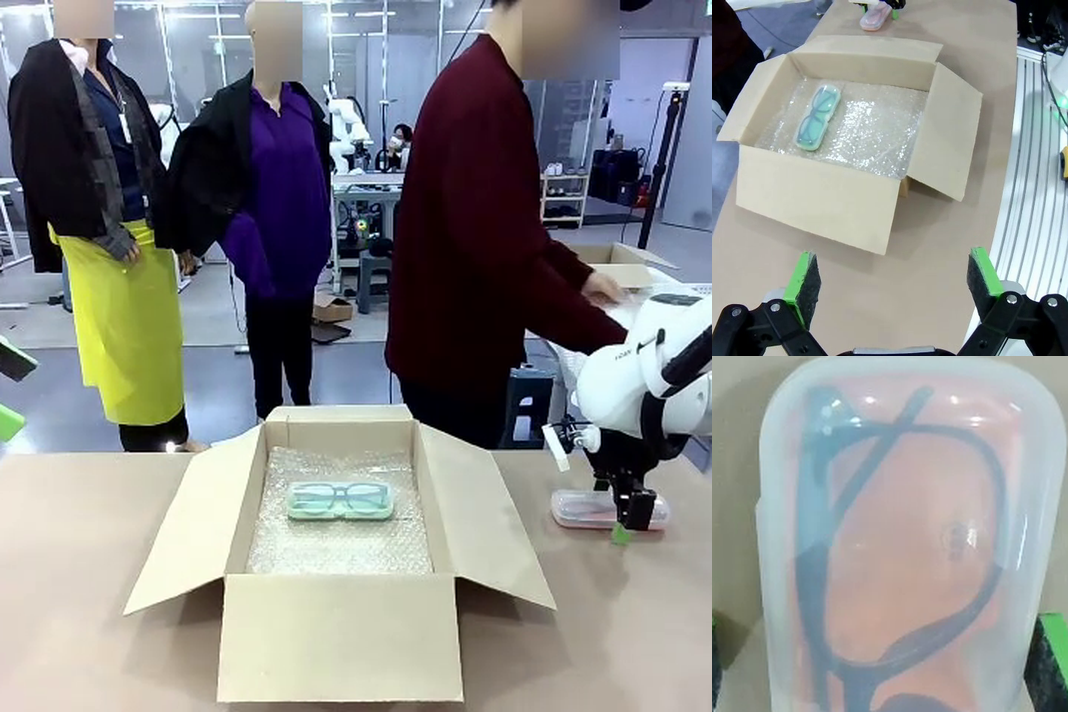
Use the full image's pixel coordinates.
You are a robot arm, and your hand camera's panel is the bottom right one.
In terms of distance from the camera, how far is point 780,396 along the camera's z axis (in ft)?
0.379

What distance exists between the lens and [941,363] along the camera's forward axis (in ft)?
0.381

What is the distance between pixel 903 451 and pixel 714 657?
0.070 metres

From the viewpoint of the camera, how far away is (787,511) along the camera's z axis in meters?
0.120

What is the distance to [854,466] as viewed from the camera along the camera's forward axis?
0.117 metres

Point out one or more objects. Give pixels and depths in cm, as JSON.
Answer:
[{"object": "pink case", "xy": [912, 578], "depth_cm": 12.5}]

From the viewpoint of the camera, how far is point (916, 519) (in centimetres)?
12.1

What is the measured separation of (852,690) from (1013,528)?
0.055 metres

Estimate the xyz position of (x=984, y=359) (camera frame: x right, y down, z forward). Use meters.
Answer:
(0.022, -0.039, 0.119)

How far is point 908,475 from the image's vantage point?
0.386 feet

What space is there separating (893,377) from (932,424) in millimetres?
13

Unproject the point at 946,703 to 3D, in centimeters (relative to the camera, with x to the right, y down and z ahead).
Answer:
(1.4, 4.3, 13.5)

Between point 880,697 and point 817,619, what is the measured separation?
0.026 m

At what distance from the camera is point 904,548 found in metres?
0.122

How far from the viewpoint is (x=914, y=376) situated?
115 millimetres
